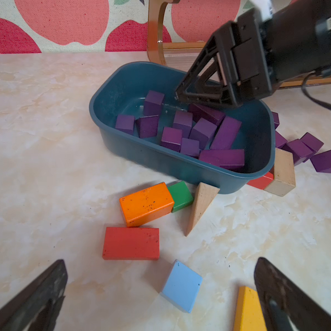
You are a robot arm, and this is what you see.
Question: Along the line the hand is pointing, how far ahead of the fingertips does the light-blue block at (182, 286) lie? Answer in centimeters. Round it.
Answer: Roughly 4cm ahead of the tips.

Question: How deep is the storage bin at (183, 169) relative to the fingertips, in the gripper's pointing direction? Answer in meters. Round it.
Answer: Approximately 0.14m.

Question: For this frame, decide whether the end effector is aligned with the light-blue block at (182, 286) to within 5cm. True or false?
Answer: false

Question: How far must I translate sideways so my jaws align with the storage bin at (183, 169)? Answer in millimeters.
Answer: Looks like 32mm right.

